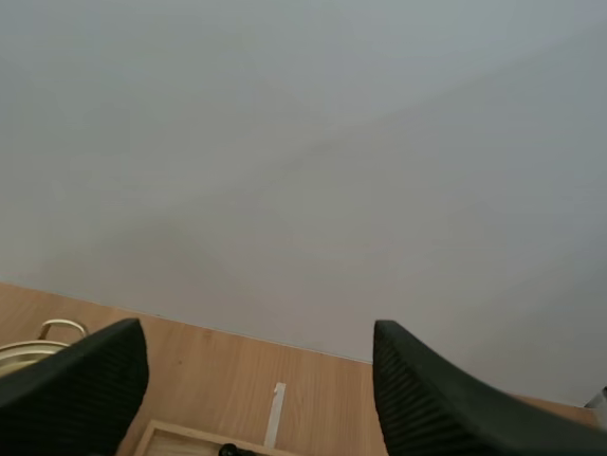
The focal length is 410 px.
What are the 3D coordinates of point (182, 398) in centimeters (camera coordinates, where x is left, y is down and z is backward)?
(14.2, 20.0, -48.1)

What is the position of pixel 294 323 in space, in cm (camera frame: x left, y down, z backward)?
(1.2, 12.4, -53.5)

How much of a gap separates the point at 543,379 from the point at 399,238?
12.09 inches

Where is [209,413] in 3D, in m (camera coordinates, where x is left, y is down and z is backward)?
(0.108, 0.214, -0.473)

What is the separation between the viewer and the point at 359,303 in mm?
497

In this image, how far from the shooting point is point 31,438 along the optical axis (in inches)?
2.79

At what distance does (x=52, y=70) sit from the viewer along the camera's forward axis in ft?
1.217

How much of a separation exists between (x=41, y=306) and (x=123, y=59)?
37.1 cm

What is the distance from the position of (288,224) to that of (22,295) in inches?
15.59

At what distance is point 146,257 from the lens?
19.74 inches

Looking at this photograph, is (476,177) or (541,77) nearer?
(541,77)

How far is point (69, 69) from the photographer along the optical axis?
36.8cm

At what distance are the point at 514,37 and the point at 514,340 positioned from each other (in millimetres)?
358

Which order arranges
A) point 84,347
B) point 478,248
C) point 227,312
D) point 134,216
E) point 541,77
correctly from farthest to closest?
point 227,312, point 134,216, point 478,248, point 541,77, point 84,347

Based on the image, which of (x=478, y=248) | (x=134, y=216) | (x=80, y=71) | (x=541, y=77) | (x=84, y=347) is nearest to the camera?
(x=84, y=347)

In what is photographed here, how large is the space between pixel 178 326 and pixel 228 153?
10.98 inches

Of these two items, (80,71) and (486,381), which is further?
(486,381)

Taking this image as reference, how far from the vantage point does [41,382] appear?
0.074 metres

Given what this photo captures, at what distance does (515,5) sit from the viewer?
0.967 feet

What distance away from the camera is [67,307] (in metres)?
0.552

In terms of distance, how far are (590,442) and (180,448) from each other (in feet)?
1.499

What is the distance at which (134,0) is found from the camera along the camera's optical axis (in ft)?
1.066
